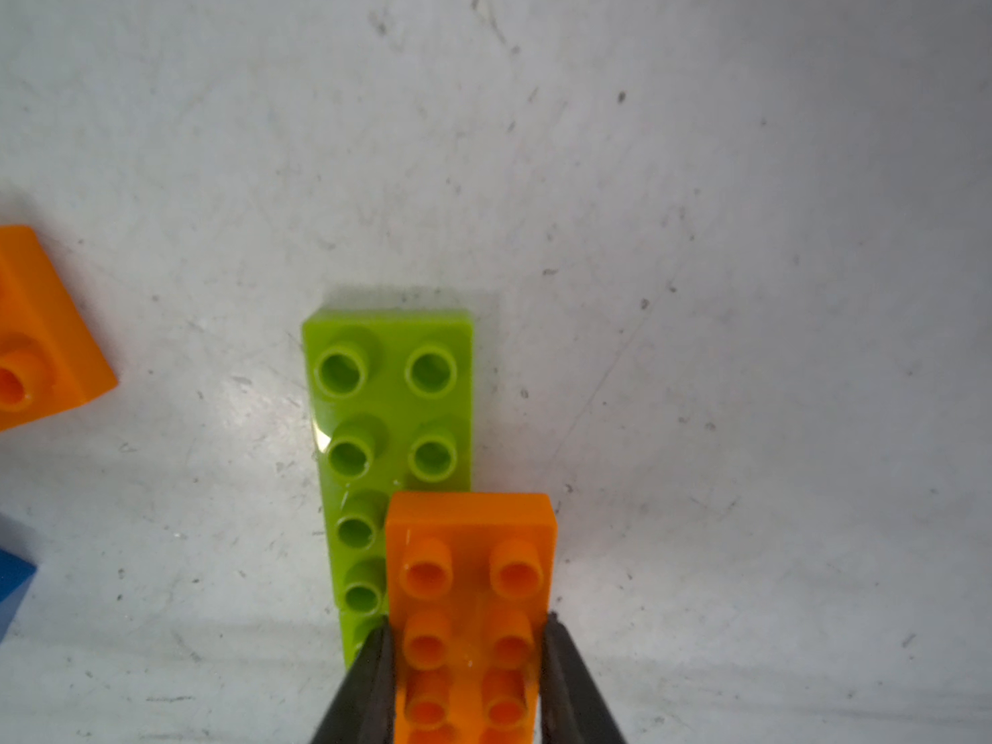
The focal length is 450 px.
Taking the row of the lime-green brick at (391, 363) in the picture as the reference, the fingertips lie below it.
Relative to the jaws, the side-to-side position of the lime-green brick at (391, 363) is 0.6 in left.
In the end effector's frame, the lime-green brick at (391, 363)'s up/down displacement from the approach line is 2.2 in up.
